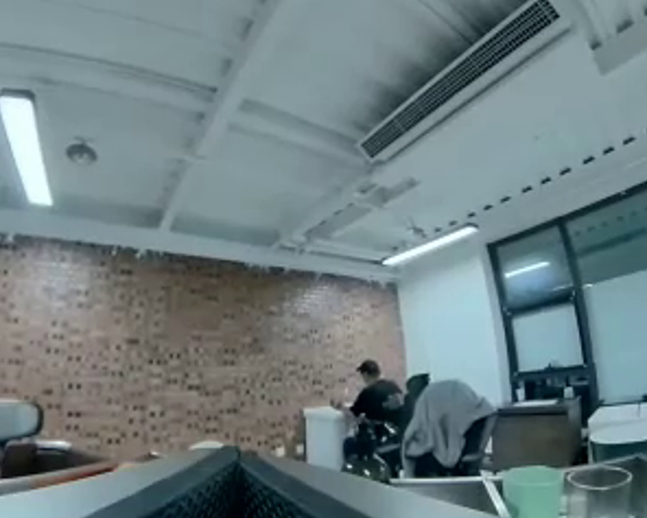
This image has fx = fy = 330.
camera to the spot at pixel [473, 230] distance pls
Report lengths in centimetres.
445.9 centimetres
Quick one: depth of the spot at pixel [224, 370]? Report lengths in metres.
3.812 metres
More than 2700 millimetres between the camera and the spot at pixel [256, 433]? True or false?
true
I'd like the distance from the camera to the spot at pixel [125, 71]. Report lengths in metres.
1.970 metres
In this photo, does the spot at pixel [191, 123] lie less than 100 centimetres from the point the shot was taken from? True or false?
false
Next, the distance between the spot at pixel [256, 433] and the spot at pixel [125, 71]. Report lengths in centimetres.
414.2 centimetres
